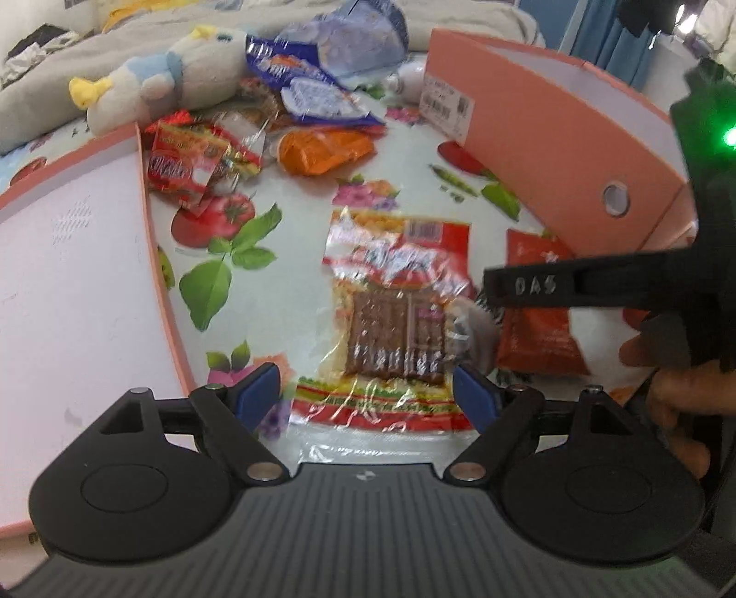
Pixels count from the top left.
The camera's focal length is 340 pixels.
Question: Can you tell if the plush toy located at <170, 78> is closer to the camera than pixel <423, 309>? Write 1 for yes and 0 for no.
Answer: 0

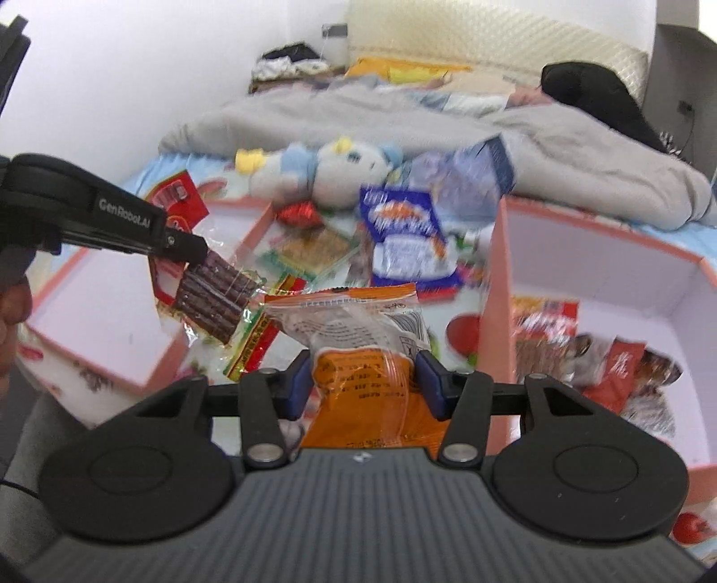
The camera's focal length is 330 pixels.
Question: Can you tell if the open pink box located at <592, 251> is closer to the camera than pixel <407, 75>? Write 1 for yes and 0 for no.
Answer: 1

